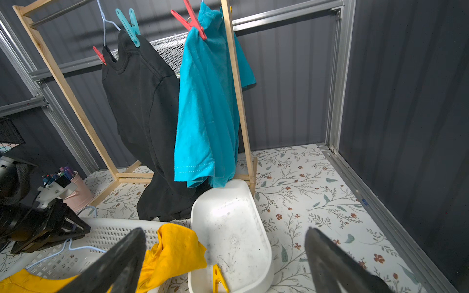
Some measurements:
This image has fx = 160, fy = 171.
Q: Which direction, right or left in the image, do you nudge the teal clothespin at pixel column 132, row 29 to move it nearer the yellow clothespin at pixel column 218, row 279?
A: right
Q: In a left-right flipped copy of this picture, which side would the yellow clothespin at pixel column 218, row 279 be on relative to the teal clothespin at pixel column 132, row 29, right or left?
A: left
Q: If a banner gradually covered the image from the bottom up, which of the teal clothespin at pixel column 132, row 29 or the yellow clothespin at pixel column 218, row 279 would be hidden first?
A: the yellow clothespin
